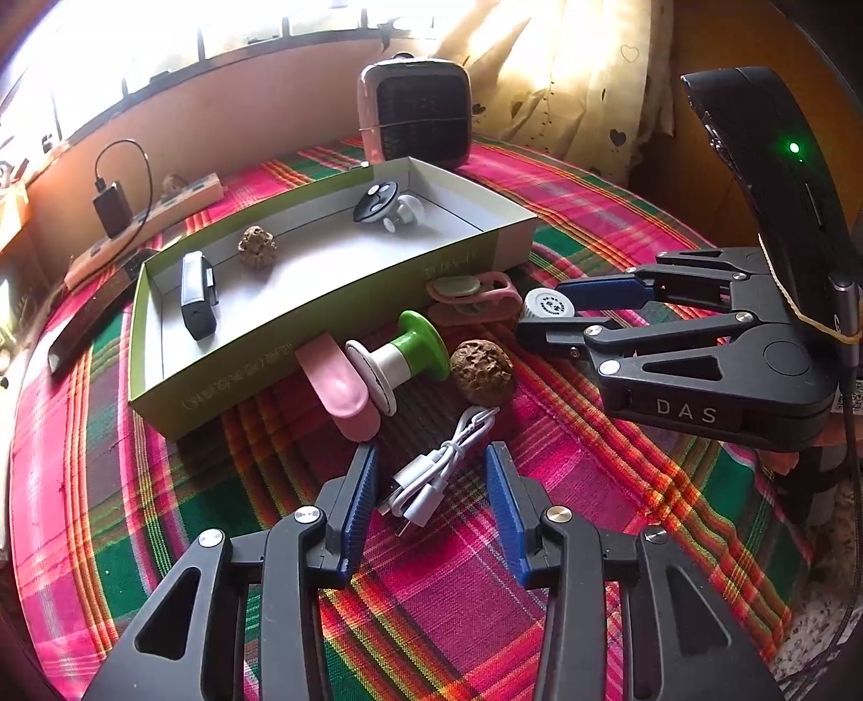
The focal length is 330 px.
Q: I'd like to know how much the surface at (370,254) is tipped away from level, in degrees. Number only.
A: 1
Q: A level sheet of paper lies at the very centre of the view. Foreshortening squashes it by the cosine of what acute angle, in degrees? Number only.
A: 41
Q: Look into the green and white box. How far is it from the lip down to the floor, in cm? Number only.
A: 3.5
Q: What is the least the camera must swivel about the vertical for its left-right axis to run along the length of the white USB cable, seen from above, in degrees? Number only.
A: 56
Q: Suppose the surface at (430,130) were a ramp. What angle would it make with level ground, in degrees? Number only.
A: 87
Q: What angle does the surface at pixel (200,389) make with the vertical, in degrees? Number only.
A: 0
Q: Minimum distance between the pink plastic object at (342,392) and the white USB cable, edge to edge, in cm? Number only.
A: 1.7
